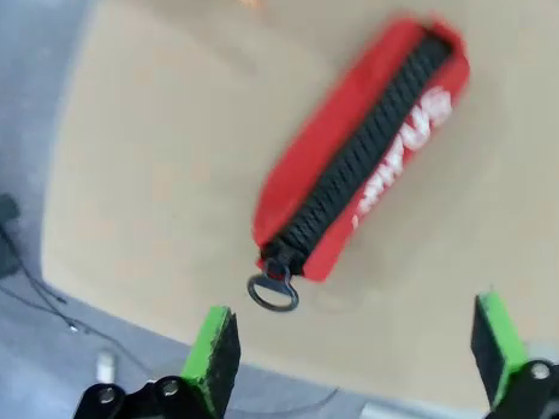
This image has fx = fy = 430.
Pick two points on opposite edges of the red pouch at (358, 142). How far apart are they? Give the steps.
Real size ≈ 23.8 cm
Endpoints: (247, 290), (447, 26)
Apparent size = √((447 − 247)² + (290 − 26)²) = 331 px
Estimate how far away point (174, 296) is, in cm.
39.0
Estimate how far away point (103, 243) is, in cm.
38.5
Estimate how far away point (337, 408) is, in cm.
134.4
